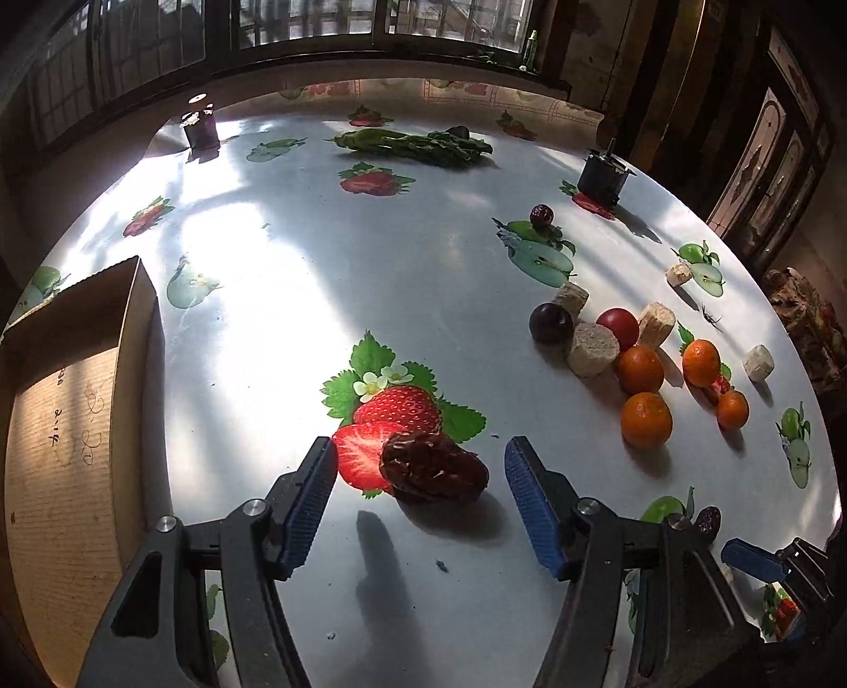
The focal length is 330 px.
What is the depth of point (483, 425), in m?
0.158
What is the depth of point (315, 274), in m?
0.205
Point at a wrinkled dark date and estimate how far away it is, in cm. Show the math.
Pixel: (424, 467)
Opposite edges: (379, 466), (486, 467)
Size in pixels = √((486 - 379)² + (467 - 466)²) = 107 px
Actual size ≈ 4.2 cm
Depth = focal length × actual size / size in pixels = 330 × 4.2 / 107 = 13.0 cm
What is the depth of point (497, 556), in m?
0.121
